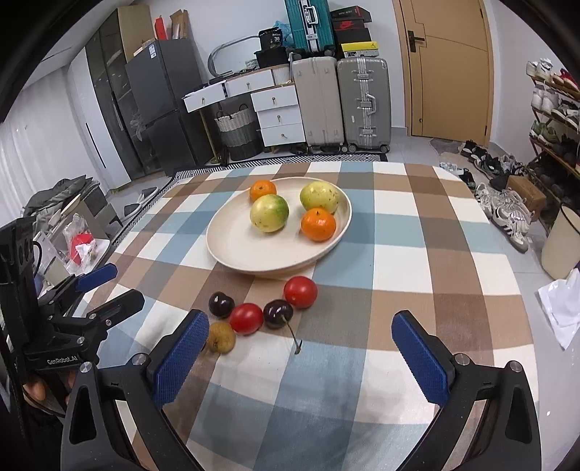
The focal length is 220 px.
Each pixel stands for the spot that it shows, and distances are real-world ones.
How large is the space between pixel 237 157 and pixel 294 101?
857 mm

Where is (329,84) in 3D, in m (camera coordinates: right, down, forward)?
(0.241, -1.371, 1.453)

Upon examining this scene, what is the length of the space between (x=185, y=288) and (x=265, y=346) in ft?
0.544

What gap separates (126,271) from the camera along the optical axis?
36.6 cm

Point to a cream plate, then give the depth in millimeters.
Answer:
[236, 249], 337 millimeters

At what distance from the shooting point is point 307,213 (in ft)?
1.006

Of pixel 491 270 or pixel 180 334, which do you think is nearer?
pixel 180 334

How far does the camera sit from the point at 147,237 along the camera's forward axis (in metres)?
0.434

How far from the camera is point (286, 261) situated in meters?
0.304

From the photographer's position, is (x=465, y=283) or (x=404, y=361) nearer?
(x=404, y=361)

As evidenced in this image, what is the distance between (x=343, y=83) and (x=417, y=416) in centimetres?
198.8

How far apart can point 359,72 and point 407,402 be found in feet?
6.478

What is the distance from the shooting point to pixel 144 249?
40.3 centimetres

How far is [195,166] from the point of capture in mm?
2173

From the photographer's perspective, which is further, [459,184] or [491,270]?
[459,184]

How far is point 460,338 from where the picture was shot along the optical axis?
0.601 ft

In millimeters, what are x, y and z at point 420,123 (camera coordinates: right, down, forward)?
(1310, -1386, 1875)

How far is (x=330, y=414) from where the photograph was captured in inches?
6.42
